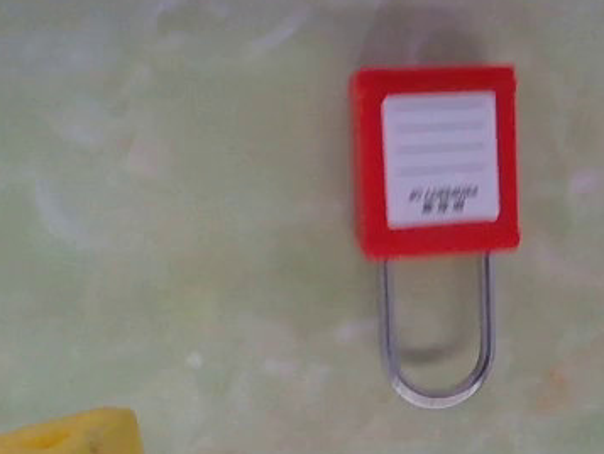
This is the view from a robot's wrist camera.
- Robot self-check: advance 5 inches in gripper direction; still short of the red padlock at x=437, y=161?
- no
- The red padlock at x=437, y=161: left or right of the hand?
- Right for the red padlock at x=437, y=161.
